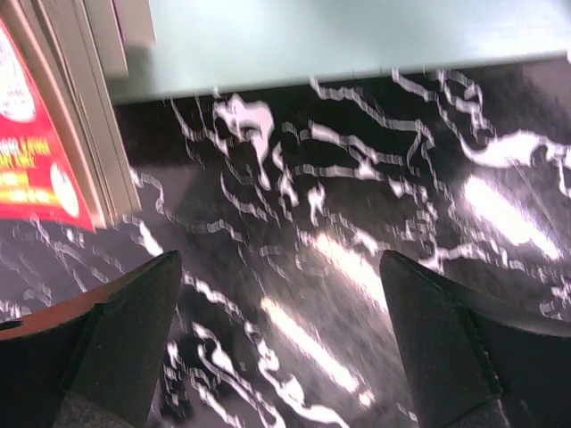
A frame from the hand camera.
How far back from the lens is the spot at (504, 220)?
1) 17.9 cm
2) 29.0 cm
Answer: 1)
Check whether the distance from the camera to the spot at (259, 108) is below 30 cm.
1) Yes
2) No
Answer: 1)
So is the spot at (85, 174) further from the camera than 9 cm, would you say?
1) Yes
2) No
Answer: 1)
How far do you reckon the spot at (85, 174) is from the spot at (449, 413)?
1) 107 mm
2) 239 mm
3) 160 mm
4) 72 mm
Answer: 3)
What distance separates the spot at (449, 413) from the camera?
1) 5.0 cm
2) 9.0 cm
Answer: 2)
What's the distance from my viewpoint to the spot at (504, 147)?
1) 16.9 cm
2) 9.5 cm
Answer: 1)
